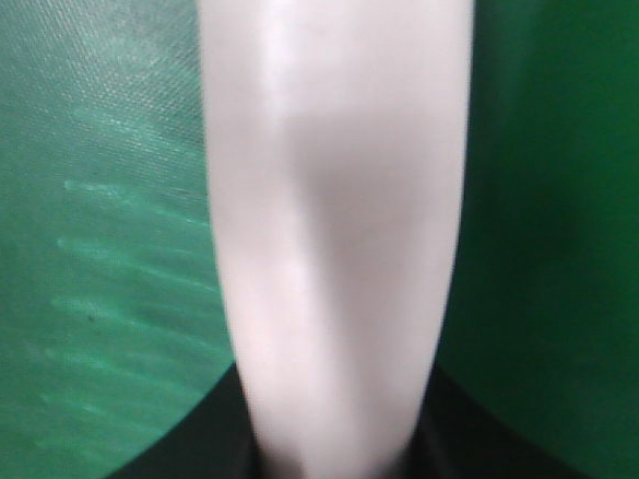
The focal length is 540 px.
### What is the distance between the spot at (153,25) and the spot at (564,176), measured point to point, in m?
0.124 meters

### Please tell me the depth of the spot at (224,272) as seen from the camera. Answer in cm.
8.3 centimeters

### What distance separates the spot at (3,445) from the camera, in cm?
19.5 centimeters

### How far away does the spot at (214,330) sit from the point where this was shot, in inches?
7.1 inches

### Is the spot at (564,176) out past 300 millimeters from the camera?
No

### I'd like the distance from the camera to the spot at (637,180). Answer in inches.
6.2 inches

